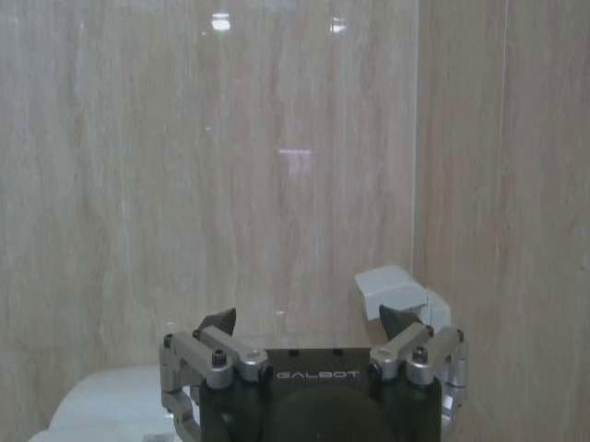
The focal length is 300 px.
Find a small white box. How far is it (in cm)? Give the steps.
Location: (395, 291)
Opposite edges: (358, 289), (446, 302)
Apparent span = sqrt((446 - 358)**2 + (302 - 289)**2) = 89 px
True span ~ 14.4 cm
Distance = focal length * true span / apparent span = 300 * 14.4 / 89 = 48.5 cm
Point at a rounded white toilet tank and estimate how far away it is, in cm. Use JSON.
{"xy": [110, 400], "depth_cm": 45.2}
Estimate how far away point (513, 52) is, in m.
0.357
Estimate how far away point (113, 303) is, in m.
0.578
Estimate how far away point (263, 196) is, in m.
0.583
